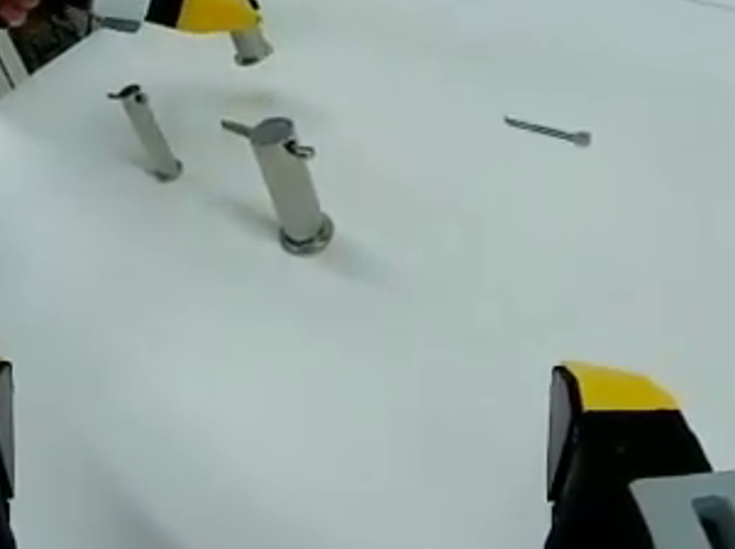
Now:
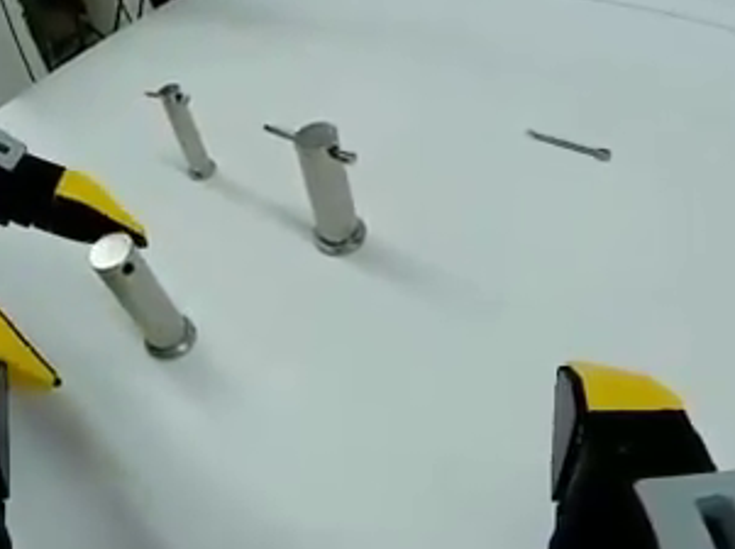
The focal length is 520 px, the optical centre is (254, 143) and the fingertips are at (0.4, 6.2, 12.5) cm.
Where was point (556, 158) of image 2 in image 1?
[533, 145]
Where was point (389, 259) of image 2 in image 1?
[357, 256]
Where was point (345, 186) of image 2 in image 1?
[307, 182]
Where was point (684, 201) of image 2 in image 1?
[670, 184]
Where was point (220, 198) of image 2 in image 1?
[185, 199]
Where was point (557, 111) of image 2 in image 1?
[535, 95]
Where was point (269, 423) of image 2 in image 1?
[238, 427]
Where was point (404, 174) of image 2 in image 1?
[374, 167]
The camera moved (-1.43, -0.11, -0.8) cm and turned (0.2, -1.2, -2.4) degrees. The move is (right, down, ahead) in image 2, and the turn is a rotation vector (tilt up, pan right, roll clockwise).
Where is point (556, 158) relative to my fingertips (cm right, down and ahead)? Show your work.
Same point in image 1: (533, 145)
Lens distortion: too large to triangulate
Depth by eye ≈ 25.4 cm
Right of the camera ≈ 16.8 cm
Down from the camera ≈ 0.8 cm
From the fingertips = (right, down, depth) - fingertips = (16.8, 0.8, 25.4) - (0.4, 6.2, 12.5) = (16.4, -5.4, 12.9) cm
Between the fingers? no
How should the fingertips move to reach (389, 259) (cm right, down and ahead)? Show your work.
Same point in image 1: (357, 256)
Lens distortion: too large to triangulate
Depth by eye ≈ 23.6 cm
Right of the camera ≈ 6.4 cm
Down from the camera ≈ 5.5 cm
From the fingertips = (right, down, depth) - fingertips = (6.4, 5.5, 23.6) - (0.4, 6.2, 12.5) = (6.0, -0.7, 11.1) cm
Between the fingers? no
